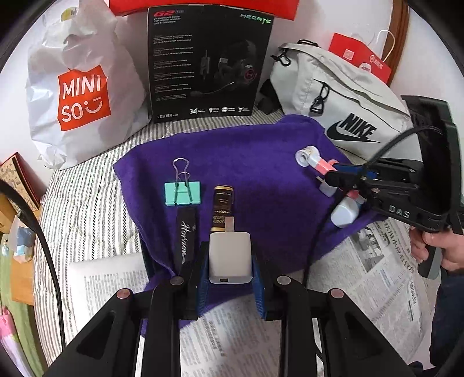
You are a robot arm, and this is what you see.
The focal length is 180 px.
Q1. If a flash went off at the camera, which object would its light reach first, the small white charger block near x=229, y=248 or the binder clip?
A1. the small white charger block

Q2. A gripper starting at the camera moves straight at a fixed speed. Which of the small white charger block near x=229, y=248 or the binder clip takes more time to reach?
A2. the binder clip

